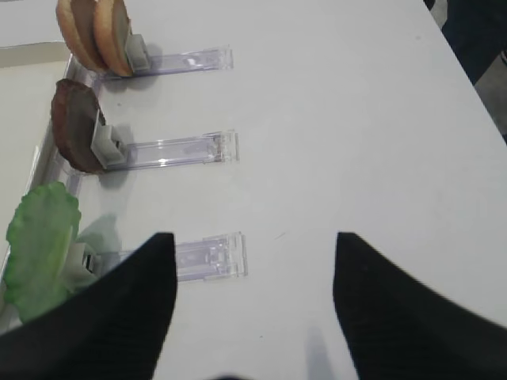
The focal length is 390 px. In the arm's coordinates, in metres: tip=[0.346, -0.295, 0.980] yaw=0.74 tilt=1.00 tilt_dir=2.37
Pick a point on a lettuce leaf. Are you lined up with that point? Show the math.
Lettuce leaf: at (40, 246)
Going straight down, the gripper lands at: (278, 370)
Gap right in the picture ~ -0.165 m
Gap up in the picture ~ 0.072 m
Picture right, in the arm's axes = (cos(yaw), sin(yaw)) = (cos(0.74), sin(0.74)) = (0.738, 0.674)
Picture up, in the arm's axes = (-sin(yaw), cos(yaw)) = (-0.674, 0.738)
Move = gap right * picture right + gap up * picture up = -0.165 * (0.738, 0.674) + 0.072 * (-0.674, 0.738) = (-0.170, -0.058) m
New position = tip + move = (0.346, -0.295) + (-0.170, -0.058) = (0.176, -0.353) m
Length of the move = sqrt((-0.170)**2 + (-0.058)**2) = 0.180 m
Lined up (within 0.02 m)? 0.180 >= 0.02, so no
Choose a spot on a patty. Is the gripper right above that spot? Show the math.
Patty: at (75, 127)
Going straight down, the gripper lands at: (278, 370)
Gap right in the picture ~ -0.171 m
Gap up in the picture ~ 0.189 m
Picture right, in the arm's axes = (cos(yaw), sin(yaw)) = (cos(0.74), sin(0.74)) = (0.738, 0.674)
Picture up, in the arm's axes = (-sin(yaw), cos(yaw)) = (-0.674, 0.738)
Move = gap right * picture right + gap up * picture up = -0.171 * (0.738, 0.674) + 0.189 * (-0.674, 0.738) = (-0.254, 0.024) m
New position = tip + move = (0.346, -0.295) + (-0.254, 0.024) = (0.092, -0.271) m
Length of the move = sqrt((-0.254)**2 + 0.024**2) = 0.255 m
Lined up (within 0.02 m)? 0.255 >= 0.02, so no
